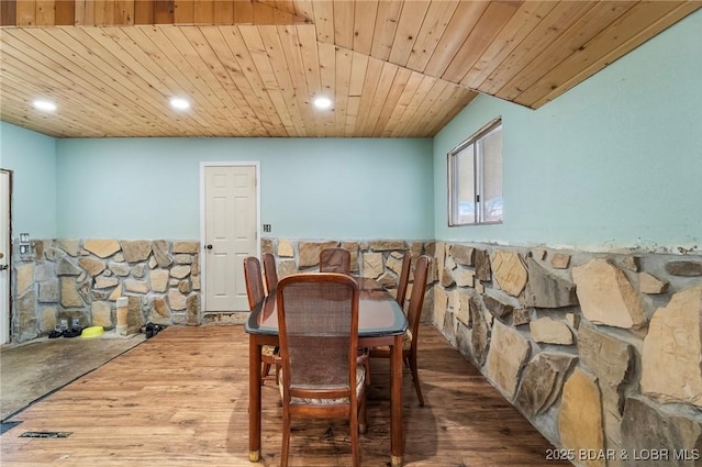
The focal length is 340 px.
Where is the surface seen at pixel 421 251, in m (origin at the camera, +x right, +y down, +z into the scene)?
(0.90, 0.22, 4.30)

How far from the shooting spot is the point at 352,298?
146cm

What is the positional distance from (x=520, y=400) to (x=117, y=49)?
3454mm

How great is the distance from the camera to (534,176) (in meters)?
2.10

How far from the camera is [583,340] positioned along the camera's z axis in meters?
1.62

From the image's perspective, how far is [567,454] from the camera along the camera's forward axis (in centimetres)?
175

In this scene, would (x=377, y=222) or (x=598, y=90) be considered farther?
(x=377, y=222)

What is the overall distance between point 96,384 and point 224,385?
1.03 meters

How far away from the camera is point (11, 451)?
72.8 inches

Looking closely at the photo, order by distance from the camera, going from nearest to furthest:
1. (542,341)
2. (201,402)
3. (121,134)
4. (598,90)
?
(598,90) → (542,341) → (201,402) → (121,134)

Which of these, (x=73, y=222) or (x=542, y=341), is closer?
(x=542, y=341)

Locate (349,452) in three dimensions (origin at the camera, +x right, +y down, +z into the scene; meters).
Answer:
(-0.01, 1.19, 1.83)

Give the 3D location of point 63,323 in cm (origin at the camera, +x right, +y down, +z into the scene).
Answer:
(-354, 111, 413)

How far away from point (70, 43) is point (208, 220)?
2.46 meters

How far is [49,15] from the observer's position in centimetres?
192

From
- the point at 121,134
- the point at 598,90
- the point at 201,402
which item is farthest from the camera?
the point at 121,134

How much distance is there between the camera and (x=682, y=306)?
1.15m

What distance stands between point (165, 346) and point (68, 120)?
2630 millimetres

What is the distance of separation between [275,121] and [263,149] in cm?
74

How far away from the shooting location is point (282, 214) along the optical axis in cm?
435

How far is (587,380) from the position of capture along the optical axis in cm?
160

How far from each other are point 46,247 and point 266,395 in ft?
12.0

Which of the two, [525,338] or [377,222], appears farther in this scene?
[377,222]
